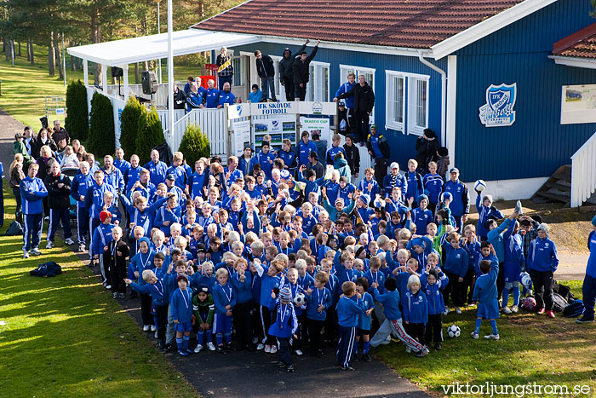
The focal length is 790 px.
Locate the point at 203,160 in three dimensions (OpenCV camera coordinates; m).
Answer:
(-2.02, -0.82, 16.78)

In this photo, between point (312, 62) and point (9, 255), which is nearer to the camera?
point (9, 255)

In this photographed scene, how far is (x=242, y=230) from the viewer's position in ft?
45.4

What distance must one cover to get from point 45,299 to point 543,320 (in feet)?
27.8

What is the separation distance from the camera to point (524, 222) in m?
13.1

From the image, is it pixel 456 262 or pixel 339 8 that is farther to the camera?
pixel 339 8

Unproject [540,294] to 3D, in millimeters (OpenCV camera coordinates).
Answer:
(4009, 1578, 13039)

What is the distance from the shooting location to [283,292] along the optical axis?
36.1 ft

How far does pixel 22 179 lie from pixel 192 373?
26.2 feet

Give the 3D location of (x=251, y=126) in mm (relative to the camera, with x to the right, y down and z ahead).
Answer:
(-1214, -1893, 20609)

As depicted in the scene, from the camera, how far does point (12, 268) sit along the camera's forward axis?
1554 cm

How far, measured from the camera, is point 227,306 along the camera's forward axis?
11.5 metres

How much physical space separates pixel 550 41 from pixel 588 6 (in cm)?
159

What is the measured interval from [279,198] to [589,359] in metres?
6.50

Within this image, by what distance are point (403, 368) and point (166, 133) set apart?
508 inches

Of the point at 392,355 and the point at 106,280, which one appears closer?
the point at 392,355

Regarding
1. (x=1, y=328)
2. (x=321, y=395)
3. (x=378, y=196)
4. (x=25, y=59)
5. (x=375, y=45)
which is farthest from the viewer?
(x=25, y=59)

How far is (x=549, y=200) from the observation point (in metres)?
19.1

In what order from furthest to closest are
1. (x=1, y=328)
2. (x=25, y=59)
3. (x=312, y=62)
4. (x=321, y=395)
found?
1. (x=25, y=59)
2. (x=312, y=62)
3. (x=1, y=328)
4. (x=321, y=395)

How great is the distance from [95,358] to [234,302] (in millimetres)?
2133

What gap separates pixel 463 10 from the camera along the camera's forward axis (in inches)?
766

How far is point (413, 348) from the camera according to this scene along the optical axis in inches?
450

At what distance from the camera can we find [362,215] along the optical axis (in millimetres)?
14641
